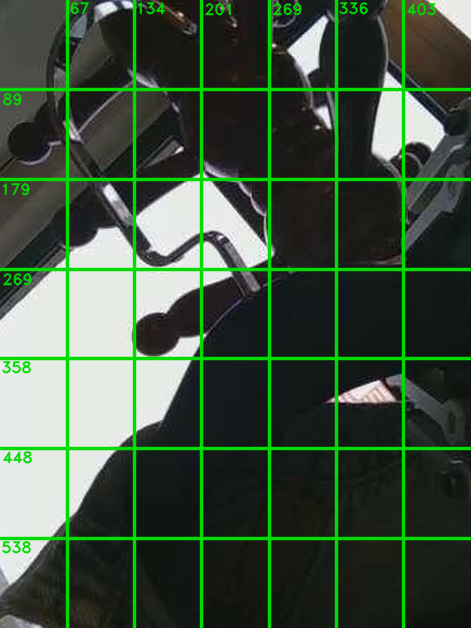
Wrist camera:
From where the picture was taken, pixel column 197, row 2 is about 13.7 inches away.
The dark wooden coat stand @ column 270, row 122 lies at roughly 13.0 inches from the camera.
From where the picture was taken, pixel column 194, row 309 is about 13.7 inches away.
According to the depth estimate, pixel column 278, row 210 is 12.7 inches from the camera.
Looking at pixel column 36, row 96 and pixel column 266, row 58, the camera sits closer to pixel column 266, row 58.
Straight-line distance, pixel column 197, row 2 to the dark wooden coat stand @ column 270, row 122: 3.7 inches.
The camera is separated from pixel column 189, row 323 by 13.8 inches.
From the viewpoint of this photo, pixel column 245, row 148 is 13.2 inches away.
